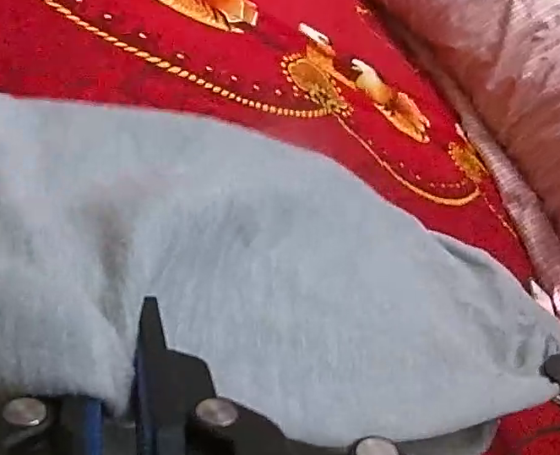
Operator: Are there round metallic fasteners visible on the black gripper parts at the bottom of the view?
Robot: Yes, round silver-coloured fasteners are visible on the black parts.
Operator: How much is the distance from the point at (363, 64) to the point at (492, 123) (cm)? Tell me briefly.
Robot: Roughly 27.6 centimetres in a straight line.
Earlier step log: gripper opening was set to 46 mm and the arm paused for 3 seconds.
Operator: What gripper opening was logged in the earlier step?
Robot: 46 mm
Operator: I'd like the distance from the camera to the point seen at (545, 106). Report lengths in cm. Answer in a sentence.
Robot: Its depth is about 65.5 centimetres.
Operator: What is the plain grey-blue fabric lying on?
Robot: It is lying on a red fabric with a gold pattern.
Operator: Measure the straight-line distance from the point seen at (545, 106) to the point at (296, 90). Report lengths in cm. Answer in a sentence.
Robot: I'd say 44.1 centimetres.
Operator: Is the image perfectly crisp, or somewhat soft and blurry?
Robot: Somewhat soft and blurry
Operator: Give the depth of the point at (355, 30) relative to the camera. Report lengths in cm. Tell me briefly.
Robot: Estimated at 66.5 centimetres.
